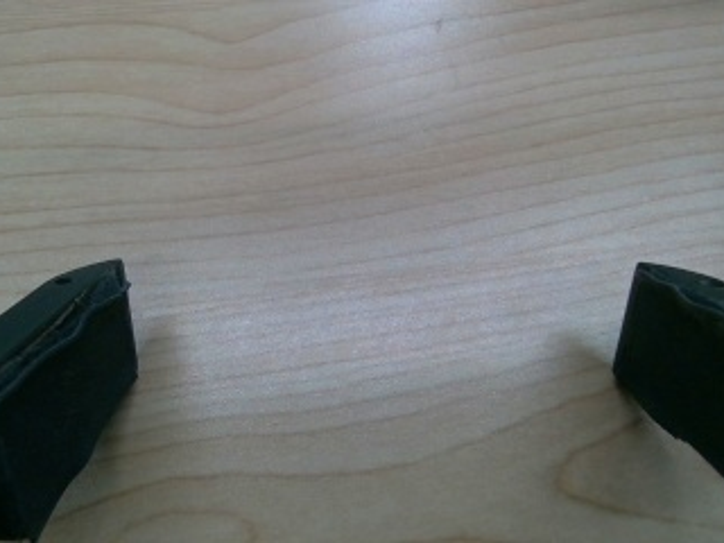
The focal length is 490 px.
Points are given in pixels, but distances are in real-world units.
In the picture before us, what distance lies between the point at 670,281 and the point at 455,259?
0.041 meters

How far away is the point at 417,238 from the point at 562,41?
7.6 cm

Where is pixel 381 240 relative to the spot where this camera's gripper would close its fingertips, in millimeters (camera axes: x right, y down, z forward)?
(3, -9, -2)

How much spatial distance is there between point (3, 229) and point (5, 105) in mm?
38

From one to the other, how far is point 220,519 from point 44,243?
0.071 m

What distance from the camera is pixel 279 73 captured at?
0.129 m

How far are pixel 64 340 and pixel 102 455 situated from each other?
3.6 centimetres

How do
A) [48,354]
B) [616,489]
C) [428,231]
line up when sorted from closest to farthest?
[48,354], [616,489], [428,231]

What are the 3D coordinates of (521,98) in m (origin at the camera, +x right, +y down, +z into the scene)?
(0.041, -0.045, 0.130)

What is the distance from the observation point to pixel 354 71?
0.130 meters

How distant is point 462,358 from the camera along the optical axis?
100 mm

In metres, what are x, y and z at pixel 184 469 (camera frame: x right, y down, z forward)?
(-0.033, 0.036, 0.087)

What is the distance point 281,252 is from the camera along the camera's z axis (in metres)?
0.107

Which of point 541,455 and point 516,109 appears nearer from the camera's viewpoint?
point 541,455

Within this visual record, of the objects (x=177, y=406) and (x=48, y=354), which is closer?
(x=48, y=354)

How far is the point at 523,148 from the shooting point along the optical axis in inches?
4.86

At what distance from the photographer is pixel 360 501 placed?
3.44 inches

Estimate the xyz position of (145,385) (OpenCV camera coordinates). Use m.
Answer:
(-0.042, 0.022, 0.093)

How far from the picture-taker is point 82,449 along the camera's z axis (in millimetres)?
68

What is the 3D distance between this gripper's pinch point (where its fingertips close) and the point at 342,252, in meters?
0.009

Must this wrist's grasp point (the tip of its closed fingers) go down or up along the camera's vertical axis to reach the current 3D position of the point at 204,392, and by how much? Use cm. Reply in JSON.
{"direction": "down", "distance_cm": 2.2}

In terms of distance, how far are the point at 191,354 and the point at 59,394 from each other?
0.035m

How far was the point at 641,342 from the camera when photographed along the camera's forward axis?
0.085 m

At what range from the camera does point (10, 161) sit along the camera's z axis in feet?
0.368

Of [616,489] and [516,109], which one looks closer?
[616,489]

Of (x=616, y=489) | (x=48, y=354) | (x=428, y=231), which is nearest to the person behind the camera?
(x=48, y=354)

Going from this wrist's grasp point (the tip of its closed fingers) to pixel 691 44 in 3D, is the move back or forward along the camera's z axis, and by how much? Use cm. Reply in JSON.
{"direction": "forward", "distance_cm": 3.0}
